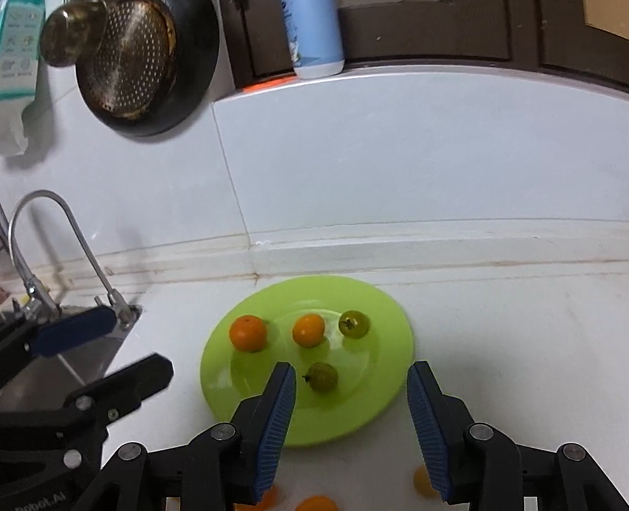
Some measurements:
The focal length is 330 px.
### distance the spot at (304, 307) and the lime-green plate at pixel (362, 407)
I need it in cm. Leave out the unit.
15.3

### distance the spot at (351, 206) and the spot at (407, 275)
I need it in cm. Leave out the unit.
11.2

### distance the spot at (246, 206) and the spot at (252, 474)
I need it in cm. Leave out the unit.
37.8

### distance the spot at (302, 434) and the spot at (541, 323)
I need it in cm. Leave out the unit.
27.2

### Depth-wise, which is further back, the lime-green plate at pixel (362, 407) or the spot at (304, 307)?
spot at (304, 307)

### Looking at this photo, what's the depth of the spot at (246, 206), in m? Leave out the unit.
0.416

